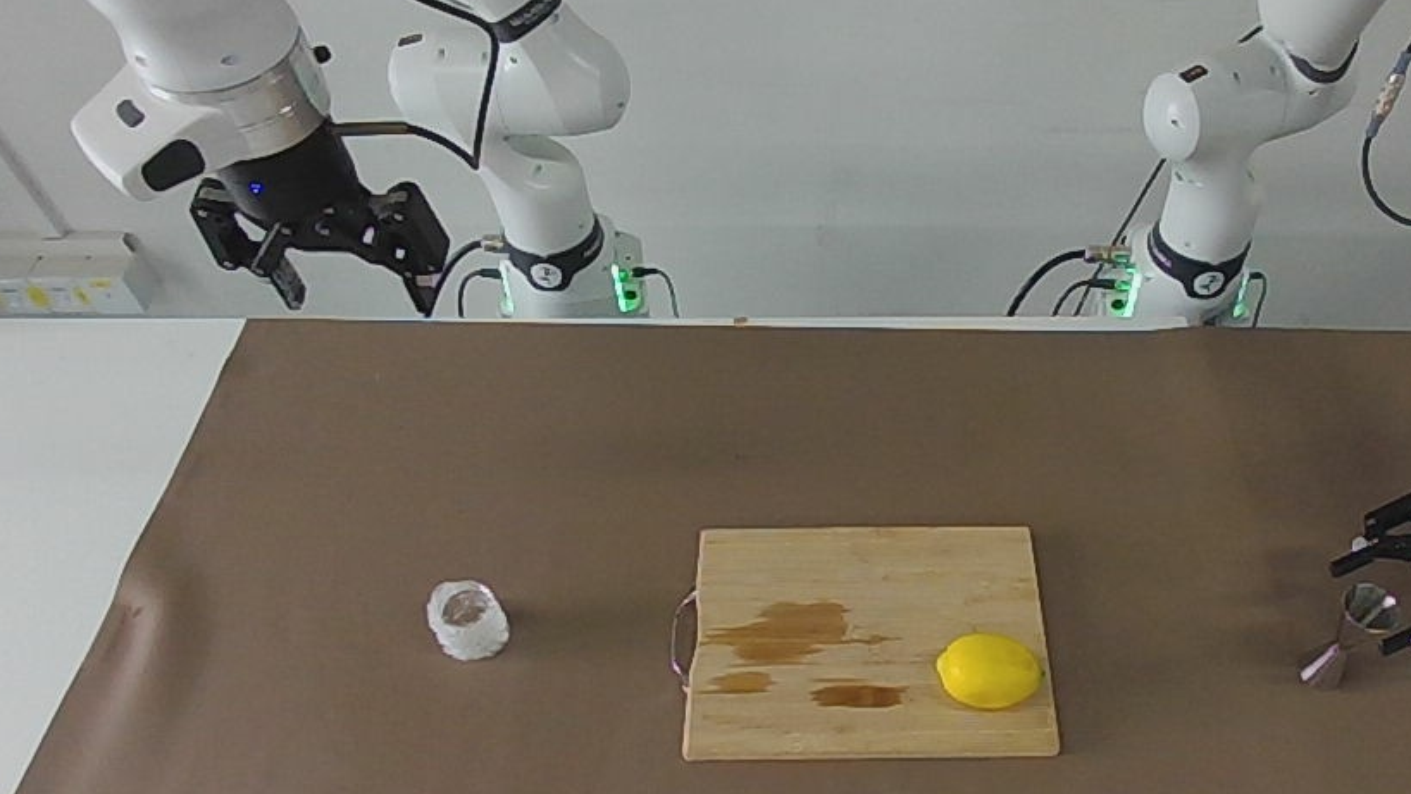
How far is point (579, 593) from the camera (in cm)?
102.9
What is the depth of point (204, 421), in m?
1.149
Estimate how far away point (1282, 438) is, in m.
1.150
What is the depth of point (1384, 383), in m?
1.205
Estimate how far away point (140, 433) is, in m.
1.136
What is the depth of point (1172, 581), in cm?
104.4
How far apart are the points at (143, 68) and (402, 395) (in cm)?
65.3
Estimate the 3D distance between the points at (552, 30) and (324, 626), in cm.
63.6
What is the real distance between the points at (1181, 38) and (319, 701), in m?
1.493
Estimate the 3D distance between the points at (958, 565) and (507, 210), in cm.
67.5
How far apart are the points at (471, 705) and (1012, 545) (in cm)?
53.2
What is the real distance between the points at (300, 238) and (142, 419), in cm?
62.4
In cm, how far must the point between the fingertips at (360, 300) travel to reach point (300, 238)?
7.8
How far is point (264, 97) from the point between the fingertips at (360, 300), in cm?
20.8
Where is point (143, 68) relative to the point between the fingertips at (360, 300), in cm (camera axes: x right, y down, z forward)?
-1.0, -7.4, -21.8
